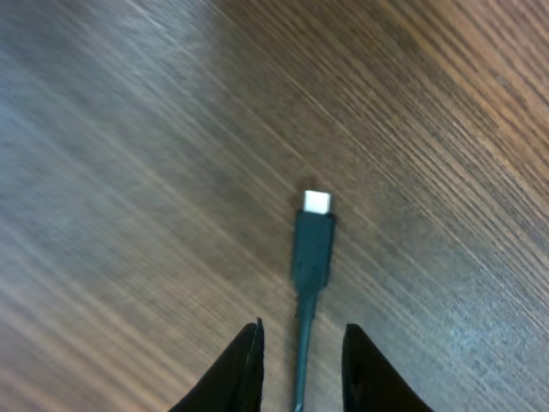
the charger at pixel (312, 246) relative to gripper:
0 cm to the right, then 1 cm up, then 3 cm forward
